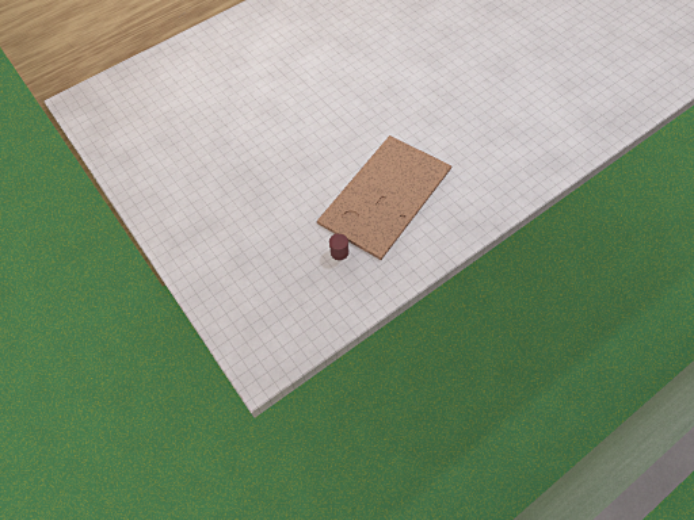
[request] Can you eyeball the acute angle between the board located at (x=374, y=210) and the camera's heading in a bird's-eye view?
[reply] approx. 40 degrees
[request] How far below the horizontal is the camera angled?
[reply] approx. 60 degrees
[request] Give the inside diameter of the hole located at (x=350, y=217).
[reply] approx. 2.9 centimeters
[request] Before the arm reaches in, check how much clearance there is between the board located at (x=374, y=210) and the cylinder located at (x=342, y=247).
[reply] approx. 0.9 centimeters
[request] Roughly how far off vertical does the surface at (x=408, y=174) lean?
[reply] approx. 90 degrees
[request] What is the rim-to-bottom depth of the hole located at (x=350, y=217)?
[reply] approx. 0.3 centimeters
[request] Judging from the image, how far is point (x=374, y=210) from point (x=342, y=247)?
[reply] approx. 10.1 centimeters
